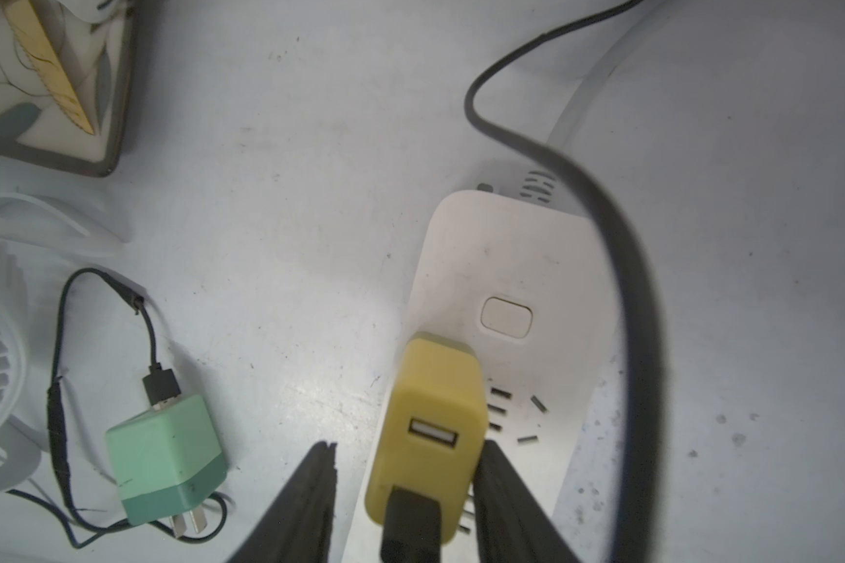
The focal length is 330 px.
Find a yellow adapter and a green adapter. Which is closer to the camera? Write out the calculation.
Yellow adapter: at (435, 424), depth ≈ 8.4 cm
Green adapter: at (162, 448), depth ≈ 15.3 cm
Depths: 8.4 < 15.3
Closer to the camera: yellow adapter
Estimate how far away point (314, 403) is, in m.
0.165
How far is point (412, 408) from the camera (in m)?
0.084
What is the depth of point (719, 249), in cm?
13.7
